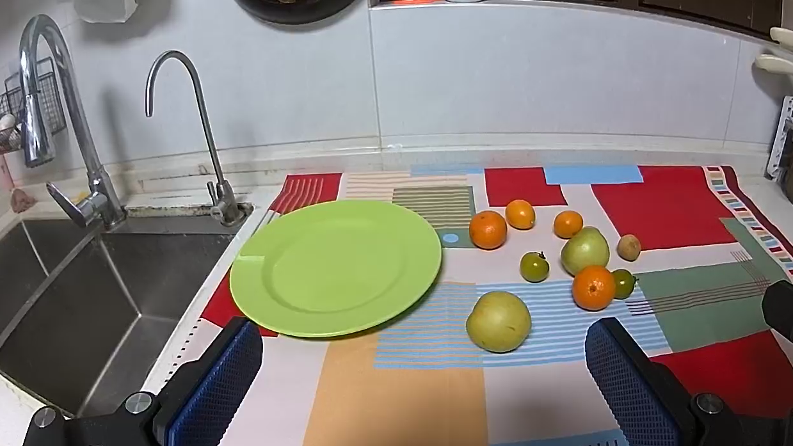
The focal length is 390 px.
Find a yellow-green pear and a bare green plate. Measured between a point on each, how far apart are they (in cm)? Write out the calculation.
Yellow-green pear: at (499, 320), depth ≈ 28.4 cm
Bare green plate: at (336, 268), depth ≈ 40.0 cm
Difference across the image ≈ 15.0 cm
Depth difference = 40.0 - 28.4 = 11.6 cm
Distance = √(difference across the image² + depth difference²) = √(15.0² + 11.6²) = 19.0 cm
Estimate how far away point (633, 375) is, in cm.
7.7
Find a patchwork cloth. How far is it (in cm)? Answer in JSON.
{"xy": [403, 407], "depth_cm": 26.1}
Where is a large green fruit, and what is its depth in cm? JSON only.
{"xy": [584, 250], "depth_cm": 34.9}
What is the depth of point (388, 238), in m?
0.430
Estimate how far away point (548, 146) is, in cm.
55.2
